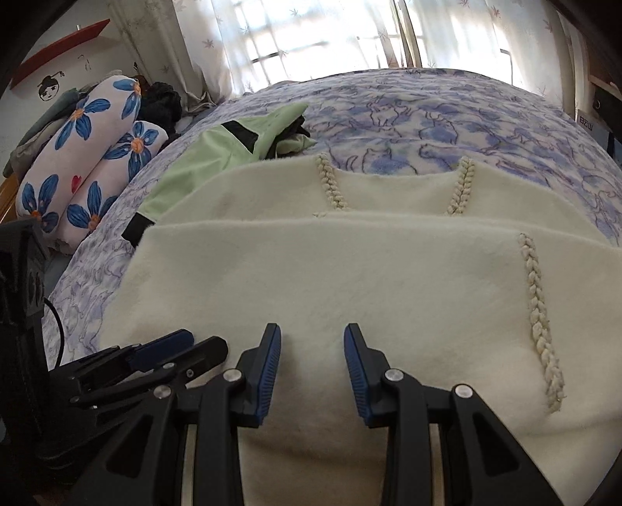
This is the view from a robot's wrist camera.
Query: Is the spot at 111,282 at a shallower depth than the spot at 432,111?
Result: Yes.
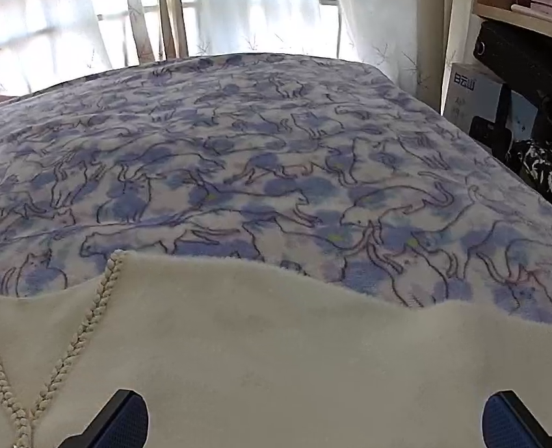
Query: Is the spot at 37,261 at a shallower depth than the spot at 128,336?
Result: No.
